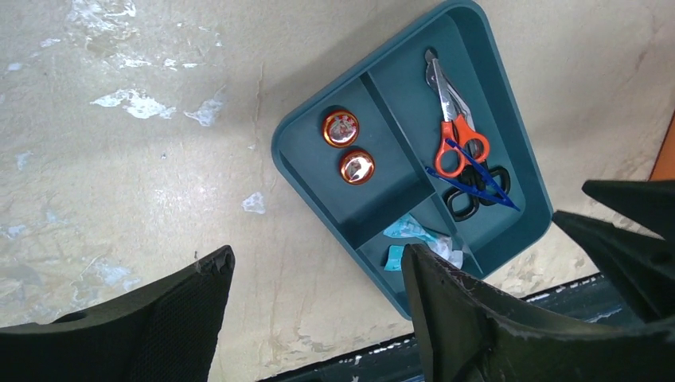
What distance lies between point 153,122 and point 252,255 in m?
0.116

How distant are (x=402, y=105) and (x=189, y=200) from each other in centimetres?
16.1

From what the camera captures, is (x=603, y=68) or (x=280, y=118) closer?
(x=280, y=118)

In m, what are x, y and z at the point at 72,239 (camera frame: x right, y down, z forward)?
(-0.176, 0.030, 0.220)

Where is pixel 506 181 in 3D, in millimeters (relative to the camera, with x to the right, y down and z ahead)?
(139, -11, 289)

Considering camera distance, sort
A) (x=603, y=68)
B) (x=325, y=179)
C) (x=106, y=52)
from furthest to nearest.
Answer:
(x=603, y=68)
(x=325, y=179)
(x=106, y=52)

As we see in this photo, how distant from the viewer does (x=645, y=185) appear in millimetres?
196

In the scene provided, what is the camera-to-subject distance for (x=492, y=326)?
74mm

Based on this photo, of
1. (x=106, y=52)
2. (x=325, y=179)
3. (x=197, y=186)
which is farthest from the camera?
(x=325, y=179)

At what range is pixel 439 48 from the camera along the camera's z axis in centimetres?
23.1

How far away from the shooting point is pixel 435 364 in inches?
4.58

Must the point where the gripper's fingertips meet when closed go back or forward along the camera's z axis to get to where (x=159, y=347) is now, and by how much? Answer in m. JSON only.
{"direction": "back", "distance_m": 0.062}

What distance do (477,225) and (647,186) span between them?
12.9 cm

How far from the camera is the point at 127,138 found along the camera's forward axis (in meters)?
0.205

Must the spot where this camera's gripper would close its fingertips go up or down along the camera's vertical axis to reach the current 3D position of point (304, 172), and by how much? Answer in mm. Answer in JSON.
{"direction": "up", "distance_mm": 41}

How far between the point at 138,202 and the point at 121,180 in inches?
0.69

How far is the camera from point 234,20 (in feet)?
0.639

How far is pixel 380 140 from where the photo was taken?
0.248 meters

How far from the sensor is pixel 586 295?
0.394 metres

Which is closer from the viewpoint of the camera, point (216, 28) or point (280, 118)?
point (216, 28)

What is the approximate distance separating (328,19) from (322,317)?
238 mm

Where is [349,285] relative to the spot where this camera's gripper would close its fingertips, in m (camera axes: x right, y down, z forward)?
(0.013, 0.054, 0.150)

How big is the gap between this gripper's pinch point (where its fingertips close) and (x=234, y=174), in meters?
0.113

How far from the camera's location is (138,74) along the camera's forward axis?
0.632 ft

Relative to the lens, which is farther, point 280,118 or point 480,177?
point 480,177

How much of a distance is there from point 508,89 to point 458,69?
0.120ft

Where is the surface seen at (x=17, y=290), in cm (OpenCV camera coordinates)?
(-21.5, 6.4, 22.4)
